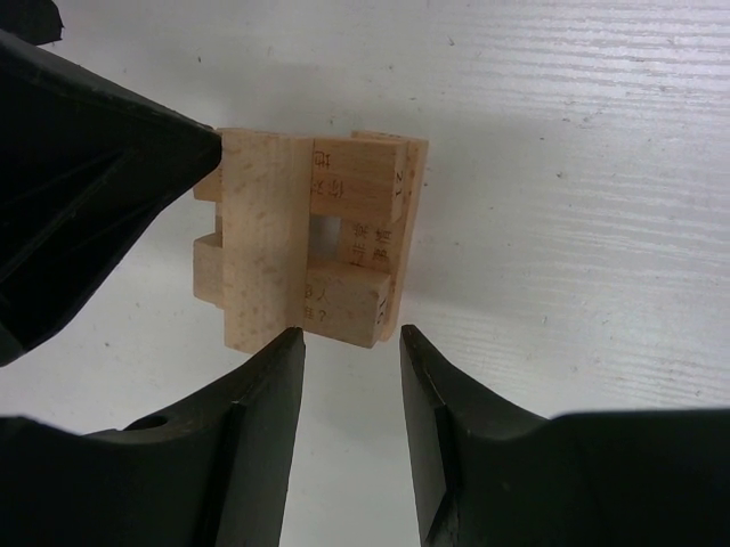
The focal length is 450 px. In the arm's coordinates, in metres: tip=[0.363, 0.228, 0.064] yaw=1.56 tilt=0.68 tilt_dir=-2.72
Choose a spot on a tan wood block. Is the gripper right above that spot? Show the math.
Tan wood block: pixel (376, 245)
Where the gripper would land: (359, 326)
Gap right in the image ≈ 0.003 m
Gap up in the image ≈ 0.026 m
Image right, in the arm's axes = (cos(yaw), sin(yaw)) = (cos(1.56), sin(1.56)) = (0.011, 1.000)
Image up, in the arm's axes = (-sin(yaw), cos(yaw)) = (-1.000, 0.011)
Move = gap right × image right + gap up × image up = 0.003 × (0.011, 1.000) + 0.026 × (-1.000, 0.011) = (-0.026, 0.003) m
Target = tip + move = (0.363, 0.228) + (-0.026, 0.003) = (0.337, 0.231) m
Length of the move = √((-0.026)² + 0.003²) = 0.026 m
Lined up (within 0.02 m)? 0.026 ≥ 0.02, so no
